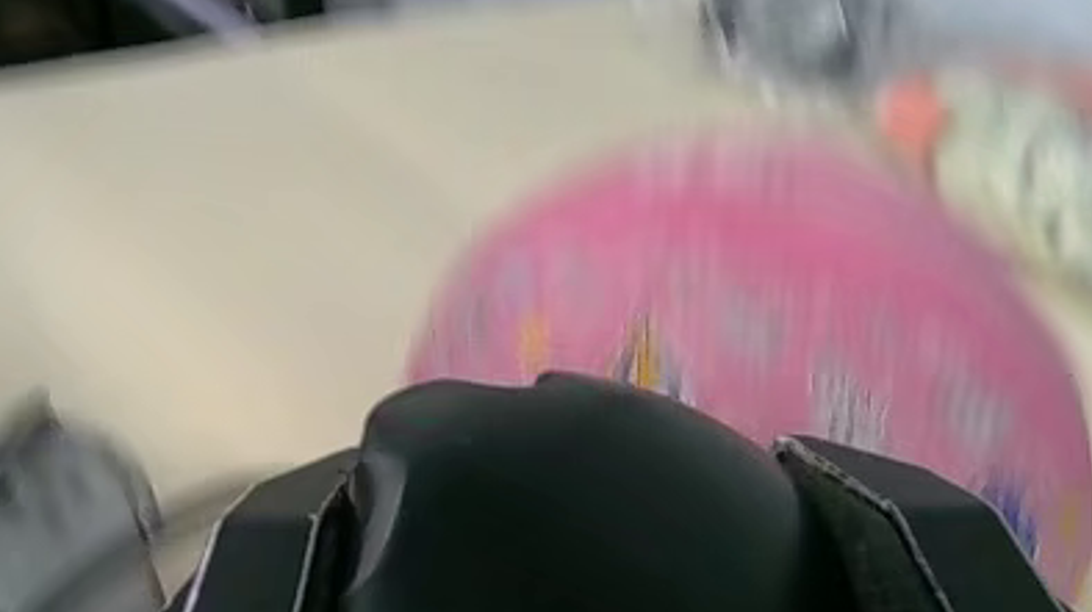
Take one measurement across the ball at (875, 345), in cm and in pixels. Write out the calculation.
True size: about 14.8 cm
Endpoints: (502, 221), (1084, 415)
Size in pixels = sqrt((1084 - 502)^2 + (415 - 221)^2) = 613 px
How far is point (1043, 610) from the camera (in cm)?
6.7
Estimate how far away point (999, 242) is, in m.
0.564
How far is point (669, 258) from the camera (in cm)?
23.1
